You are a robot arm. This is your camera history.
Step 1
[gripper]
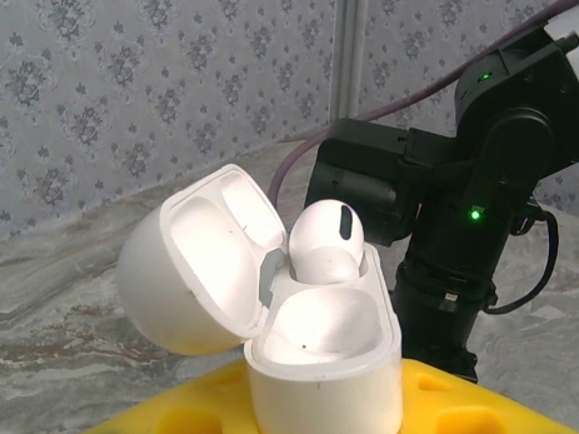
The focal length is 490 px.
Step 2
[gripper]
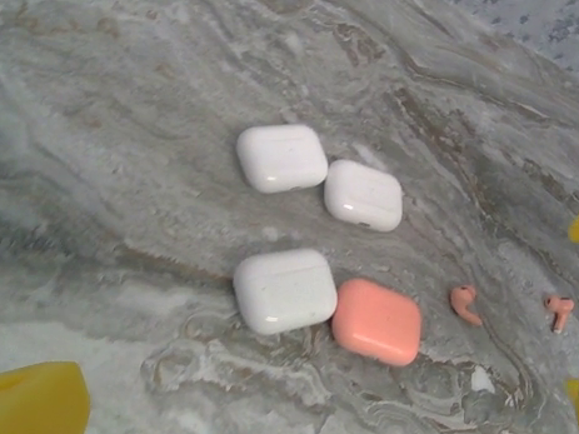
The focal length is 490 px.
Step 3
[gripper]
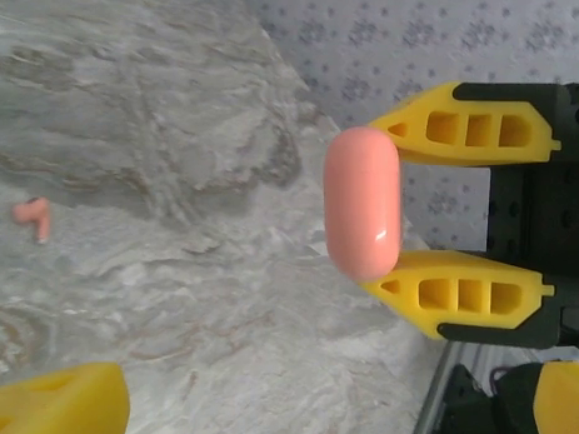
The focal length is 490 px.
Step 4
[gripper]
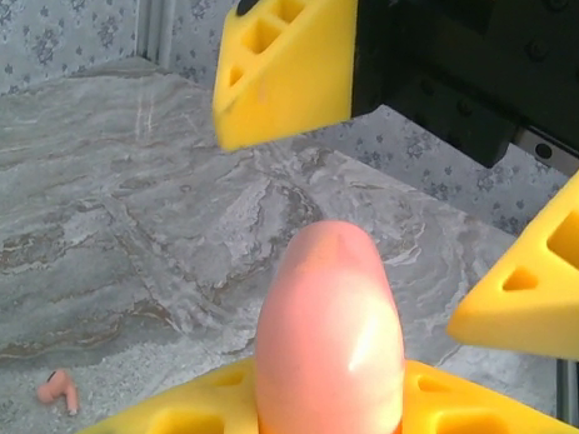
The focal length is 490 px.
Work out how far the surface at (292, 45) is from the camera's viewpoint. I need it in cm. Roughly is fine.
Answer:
14
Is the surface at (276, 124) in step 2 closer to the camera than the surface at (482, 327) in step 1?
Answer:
yes
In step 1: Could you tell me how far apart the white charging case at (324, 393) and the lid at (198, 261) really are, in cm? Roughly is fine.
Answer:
2
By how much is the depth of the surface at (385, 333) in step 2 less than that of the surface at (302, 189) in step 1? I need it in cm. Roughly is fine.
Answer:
41
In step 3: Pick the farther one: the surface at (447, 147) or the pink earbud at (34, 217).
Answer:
pink earbud at (34, 217)
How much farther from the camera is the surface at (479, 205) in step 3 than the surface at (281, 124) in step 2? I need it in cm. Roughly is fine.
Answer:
40
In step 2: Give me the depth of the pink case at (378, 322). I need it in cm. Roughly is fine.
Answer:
29
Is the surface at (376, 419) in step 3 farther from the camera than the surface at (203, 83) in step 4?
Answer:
no
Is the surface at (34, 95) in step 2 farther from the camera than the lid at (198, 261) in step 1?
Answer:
yes
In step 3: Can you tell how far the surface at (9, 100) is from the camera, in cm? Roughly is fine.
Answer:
39
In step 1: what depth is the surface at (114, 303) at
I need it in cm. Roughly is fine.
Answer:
50
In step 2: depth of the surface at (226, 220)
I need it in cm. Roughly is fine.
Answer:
30
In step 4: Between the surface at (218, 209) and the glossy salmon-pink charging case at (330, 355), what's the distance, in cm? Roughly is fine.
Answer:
49
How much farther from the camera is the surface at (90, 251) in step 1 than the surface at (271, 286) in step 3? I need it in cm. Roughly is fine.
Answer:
10
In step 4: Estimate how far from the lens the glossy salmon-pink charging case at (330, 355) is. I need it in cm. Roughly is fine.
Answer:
6
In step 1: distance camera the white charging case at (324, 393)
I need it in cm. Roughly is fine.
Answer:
6
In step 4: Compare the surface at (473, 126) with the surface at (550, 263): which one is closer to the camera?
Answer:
surface at (550, 263)
